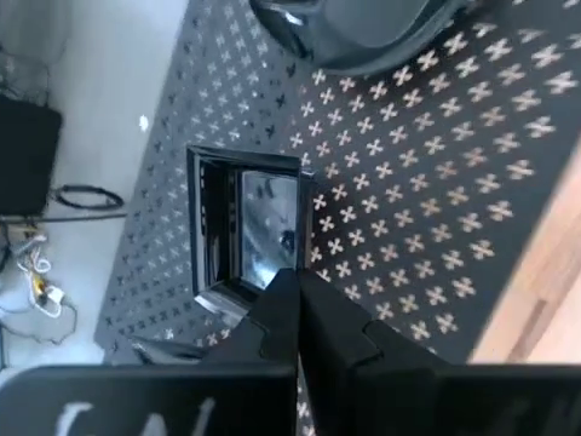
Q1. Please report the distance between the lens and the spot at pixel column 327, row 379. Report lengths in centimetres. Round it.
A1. 7cm.

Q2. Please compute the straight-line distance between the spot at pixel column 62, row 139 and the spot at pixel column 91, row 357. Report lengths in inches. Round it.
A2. 45in.

